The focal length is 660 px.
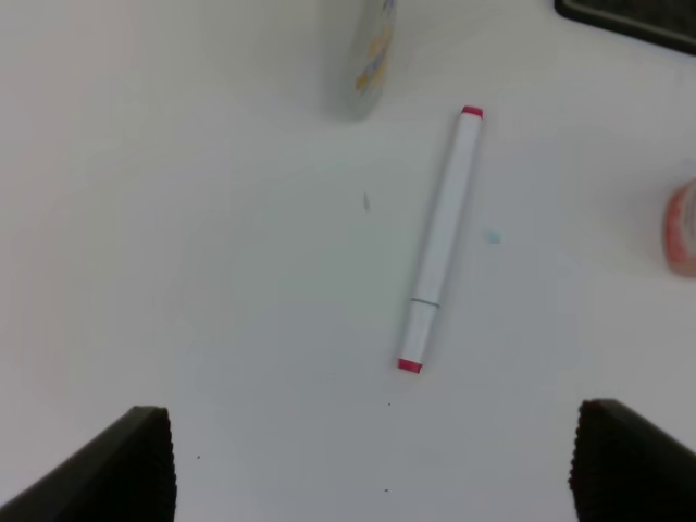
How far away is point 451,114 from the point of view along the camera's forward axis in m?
0.330

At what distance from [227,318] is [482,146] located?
0.148 metres

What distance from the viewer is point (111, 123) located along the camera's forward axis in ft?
1.062

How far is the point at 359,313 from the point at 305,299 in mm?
26

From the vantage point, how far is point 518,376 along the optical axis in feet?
0.981

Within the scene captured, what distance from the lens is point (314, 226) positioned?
1.030 feet

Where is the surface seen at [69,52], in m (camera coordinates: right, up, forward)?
(-0.138, 0.101, 0.333)

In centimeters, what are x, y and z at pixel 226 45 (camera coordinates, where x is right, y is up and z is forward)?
(-6.1, 10.7, 33.7)

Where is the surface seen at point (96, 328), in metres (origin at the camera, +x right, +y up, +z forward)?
(-0.113, -0.033, 0.300)

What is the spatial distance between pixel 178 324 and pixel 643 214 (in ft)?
0.739

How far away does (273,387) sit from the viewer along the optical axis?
0.295 metres

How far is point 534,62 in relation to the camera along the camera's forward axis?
0.339 metres

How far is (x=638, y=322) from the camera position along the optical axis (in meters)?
0.307

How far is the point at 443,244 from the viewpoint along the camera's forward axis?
31.0 centimetres

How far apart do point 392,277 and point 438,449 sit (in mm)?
79

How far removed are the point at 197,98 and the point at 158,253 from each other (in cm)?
8.1

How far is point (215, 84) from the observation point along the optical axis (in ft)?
1.085

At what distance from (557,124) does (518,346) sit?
11.3cm
